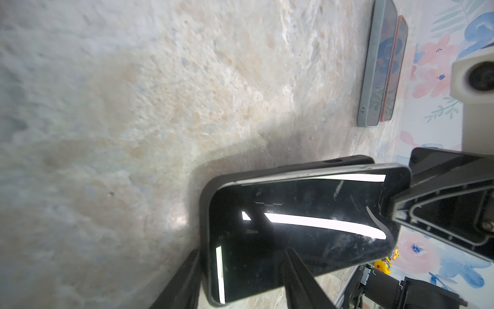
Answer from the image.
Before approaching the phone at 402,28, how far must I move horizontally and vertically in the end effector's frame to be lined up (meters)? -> 0.256 m right, 0.137 m up
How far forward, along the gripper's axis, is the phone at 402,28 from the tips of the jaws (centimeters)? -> 26.5 cm
